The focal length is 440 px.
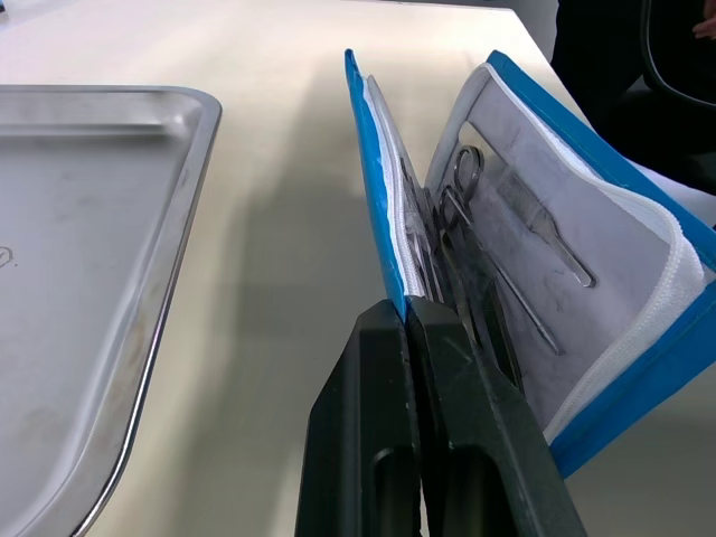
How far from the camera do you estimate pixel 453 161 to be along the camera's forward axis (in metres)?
0.198

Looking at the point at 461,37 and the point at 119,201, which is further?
the point at 461,37

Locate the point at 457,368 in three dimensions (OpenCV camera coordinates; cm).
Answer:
(1.5, 1.5, 6.7)

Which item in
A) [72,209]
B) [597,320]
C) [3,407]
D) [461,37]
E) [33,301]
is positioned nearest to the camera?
[597,320]

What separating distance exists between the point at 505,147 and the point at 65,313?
0.646 feet

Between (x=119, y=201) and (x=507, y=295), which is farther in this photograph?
(x=119, y=201)

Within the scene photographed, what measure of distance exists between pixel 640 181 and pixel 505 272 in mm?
49

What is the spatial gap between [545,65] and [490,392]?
18.76 inches

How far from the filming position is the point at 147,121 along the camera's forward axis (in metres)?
0.316

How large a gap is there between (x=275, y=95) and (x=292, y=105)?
0.026 meters

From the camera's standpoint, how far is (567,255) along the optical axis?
119 millimetres

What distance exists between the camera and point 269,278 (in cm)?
20.7

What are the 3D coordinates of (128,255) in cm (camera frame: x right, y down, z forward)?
(-11.6, -0.7, 21.9)

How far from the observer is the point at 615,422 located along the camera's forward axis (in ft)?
0.314

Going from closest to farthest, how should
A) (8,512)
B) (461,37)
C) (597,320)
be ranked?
(597,320) → (8,512) → (461,37)

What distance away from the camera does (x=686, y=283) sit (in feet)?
0.274

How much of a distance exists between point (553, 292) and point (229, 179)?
0.683ft

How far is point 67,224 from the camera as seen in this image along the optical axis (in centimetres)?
23.9

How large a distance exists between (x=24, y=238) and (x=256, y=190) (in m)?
0.125

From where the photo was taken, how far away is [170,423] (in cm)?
15.4

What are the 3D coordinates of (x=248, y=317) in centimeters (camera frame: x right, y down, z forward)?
(-4.7, 2.1, 18.9)

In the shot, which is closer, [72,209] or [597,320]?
[597,320]

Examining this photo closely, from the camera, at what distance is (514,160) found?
0.154 metres
